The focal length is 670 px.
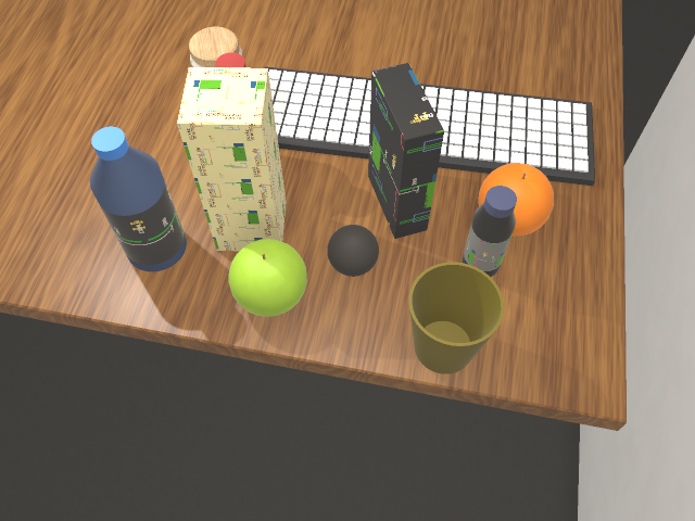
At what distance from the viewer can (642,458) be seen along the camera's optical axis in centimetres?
107.4

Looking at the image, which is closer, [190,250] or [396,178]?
[396,178]

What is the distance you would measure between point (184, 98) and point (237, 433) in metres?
1.00

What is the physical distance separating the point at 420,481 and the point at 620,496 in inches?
16.13

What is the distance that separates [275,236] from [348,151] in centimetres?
16.2

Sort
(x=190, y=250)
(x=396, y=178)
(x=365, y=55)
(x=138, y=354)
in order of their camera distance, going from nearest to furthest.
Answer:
1. (x=396, y=178)
2. (x=190, y=250)
3. (x=365, y=55)
4. (x=138, y=354)

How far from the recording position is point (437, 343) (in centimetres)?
61.1

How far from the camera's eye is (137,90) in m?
0.91

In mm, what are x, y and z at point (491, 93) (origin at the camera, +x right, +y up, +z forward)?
(187, 217, 876)

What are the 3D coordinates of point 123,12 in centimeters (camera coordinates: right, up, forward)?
(-32.8, 36.3, 98.8)

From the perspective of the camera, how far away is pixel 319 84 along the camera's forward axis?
88.7 cm

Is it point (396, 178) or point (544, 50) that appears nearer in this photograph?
point (396, 178)

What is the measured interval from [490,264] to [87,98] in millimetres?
572

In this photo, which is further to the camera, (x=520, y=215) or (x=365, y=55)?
(x=365, y=55)

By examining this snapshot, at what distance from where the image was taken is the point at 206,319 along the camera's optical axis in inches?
28.57

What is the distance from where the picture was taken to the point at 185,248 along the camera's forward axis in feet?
2.53

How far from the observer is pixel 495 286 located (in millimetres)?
634

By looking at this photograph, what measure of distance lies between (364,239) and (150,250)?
229 millimetres

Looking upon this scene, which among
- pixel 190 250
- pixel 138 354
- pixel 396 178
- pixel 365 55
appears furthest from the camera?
pixel 138 354

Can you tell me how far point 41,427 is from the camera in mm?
1465

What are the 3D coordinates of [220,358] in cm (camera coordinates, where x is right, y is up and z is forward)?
(-29.0, -22.5, 154.8)

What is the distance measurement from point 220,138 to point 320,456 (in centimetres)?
97.8

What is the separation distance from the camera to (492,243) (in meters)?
0.69
